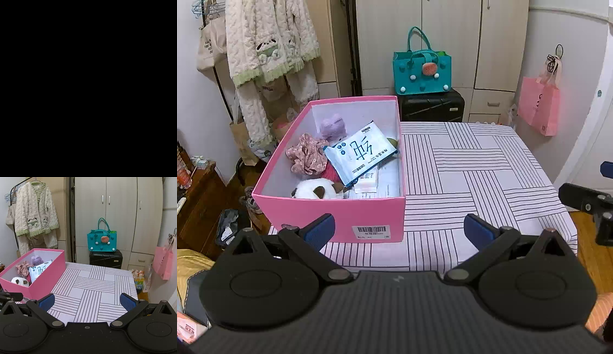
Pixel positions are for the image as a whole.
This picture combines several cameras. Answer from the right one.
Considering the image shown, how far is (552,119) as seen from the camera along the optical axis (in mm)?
771

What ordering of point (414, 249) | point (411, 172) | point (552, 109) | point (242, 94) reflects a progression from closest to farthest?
point (414, 249) < point (411, 172) < point (242, 94) < point (552, 109)

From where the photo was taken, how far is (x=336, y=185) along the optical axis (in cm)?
29.7

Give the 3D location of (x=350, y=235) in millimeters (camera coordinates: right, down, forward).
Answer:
(-63, 91, 264)

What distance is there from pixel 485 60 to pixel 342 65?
0.888 meters

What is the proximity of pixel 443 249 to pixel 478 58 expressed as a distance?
3.728 ft

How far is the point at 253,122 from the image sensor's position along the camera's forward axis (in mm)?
731

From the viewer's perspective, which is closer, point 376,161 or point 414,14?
point 376,161

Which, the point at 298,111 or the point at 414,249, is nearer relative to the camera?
the point at 414,249

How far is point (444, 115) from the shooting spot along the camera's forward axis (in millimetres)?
1010

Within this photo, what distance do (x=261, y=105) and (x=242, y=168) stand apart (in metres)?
0.804

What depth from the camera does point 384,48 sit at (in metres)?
0.947

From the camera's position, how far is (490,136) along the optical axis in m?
0.498

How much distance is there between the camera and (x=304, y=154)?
1.073 ft

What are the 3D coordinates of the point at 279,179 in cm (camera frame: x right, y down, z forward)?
(-18.6, 1.7, 28.5)

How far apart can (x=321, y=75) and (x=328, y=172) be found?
1.028 meters

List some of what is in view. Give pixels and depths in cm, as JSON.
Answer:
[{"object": "teal bag", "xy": [422, 72], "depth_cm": 90.1}]

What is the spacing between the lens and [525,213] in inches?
12.39
